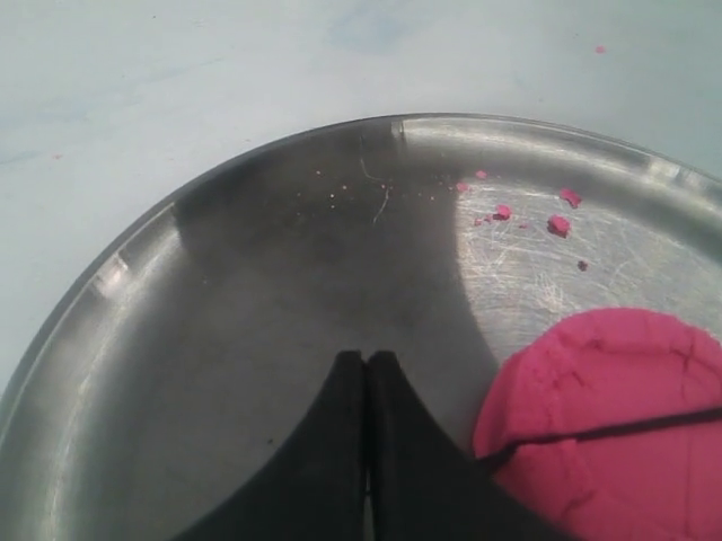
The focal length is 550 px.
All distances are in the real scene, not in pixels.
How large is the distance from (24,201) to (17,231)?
0.045 ft

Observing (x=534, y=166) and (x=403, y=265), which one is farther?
(x=534, y=166)

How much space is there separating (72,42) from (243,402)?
20.1 centimetres

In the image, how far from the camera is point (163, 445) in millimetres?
137

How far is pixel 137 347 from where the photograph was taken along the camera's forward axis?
14.7 centimetres

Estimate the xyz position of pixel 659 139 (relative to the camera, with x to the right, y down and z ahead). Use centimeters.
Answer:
(13.5, -4.8, 25.3)

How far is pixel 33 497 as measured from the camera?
0.119 m

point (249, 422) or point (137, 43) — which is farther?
point (137, 43)

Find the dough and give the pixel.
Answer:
(615, 389)

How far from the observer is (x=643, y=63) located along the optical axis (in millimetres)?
303

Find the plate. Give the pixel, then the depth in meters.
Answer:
(226,337), 0.157 meters

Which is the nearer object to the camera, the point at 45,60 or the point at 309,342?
the point at 309,342

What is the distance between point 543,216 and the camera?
7.87 inches

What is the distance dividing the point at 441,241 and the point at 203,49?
0.156 meters

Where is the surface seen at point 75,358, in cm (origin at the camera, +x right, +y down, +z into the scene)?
(-6.9, 2.8, 13.6)

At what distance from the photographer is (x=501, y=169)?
208mm

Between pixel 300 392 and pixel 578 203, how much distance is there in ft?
0.404

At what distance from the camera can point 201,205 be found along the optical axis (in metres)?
0.168

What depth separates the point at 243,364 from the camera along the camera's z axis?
15.3cm
